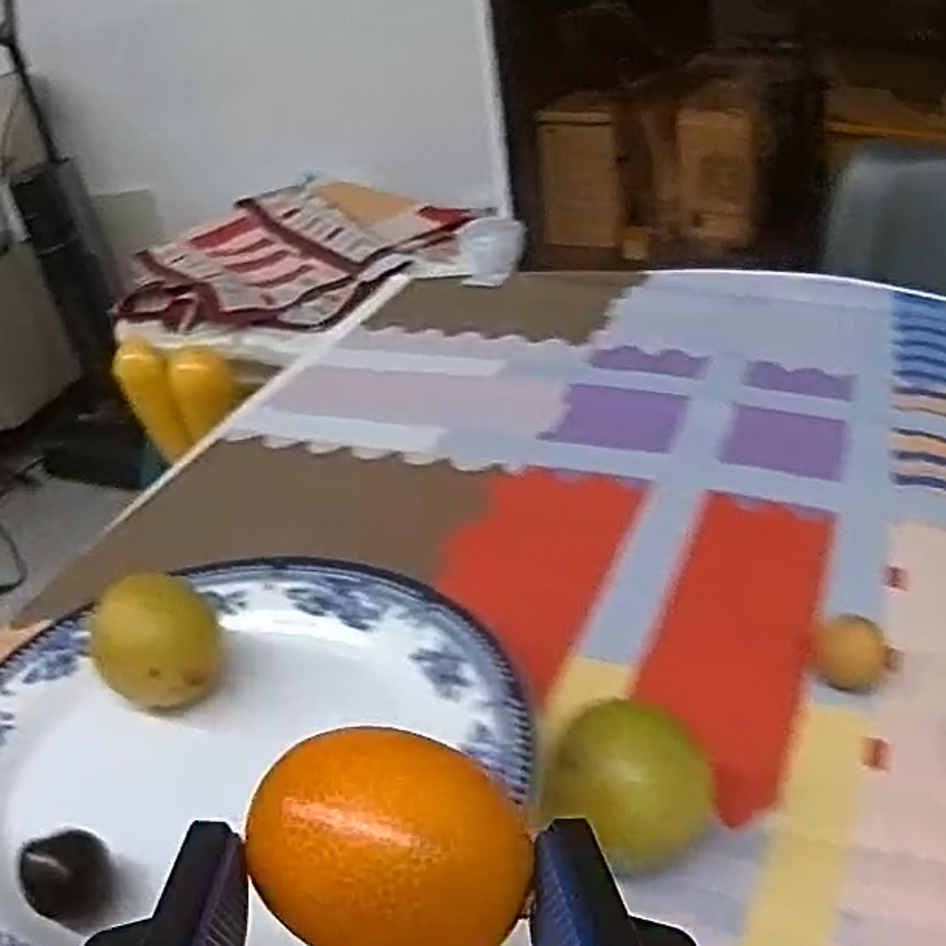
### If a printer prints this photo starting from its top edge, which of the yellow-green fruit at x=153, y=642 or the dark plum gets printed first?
The yellow-green fruit.

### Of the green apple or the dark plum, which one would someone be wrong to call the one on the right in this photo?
The dark plum.

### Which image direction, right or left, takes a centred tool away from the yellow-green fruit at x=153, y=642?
Right.

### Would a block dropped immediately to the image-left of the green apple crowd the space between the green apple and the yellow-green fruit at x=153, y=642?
Yes.

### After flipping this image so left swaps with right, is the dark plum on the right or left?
Right.

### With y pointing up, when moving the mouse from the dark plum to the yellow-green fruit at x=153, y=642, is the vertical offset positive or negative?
Positive.

